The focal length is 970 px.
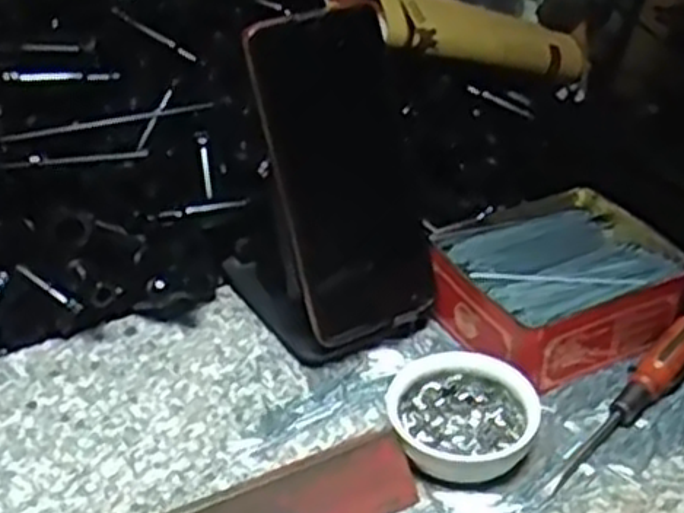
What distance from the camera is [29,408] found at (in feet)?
1.635

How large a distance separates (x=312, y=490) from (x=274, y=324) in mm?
140

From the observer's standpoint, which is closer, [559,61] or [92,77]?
[92,77]

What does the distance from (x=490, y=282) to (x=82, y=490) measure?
0.776 ft

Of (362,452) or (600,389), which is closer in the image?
(362,452)

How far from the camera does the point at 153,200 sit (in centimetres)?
57.8

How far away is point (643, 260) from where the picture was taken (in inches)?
21.33

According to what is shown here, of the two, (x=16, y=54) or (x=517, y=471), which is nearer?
(x=517, y=471)

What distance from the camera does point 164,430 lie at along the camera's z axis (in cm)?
48.5

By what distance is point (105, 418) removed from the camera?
492 mm

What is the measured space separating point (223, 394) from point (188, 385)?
0.80 inches

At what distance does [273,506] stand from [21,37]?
34.7 cm

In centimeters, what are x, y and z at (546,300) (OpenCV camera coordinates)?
(10.9, 2.4, 51.5)

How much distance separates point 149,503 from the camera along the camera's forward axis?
44.5cm

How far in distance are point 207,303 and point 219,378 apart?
2.62 inches

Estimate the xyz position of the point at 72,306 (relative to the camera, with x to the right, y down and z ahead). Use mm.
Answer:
(-148, 28, 536)

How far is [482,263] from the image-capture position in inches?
21.12

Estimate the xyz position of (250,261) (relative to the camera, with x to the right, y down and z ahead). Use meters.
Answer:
(-0.055, 0.003, 0.583)

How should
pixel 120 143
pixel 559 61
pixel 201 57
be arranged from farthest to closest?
pixel 559 61, pixel 201 57, pixel 120 143

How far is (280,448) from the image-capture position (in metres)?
0.476

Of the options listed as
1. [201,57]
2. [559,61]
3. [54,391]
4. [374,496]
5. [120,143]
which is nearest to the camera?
[374,496]

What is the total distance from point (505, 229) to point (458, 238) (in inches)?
1.43

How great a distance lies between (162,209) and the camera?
579 mm
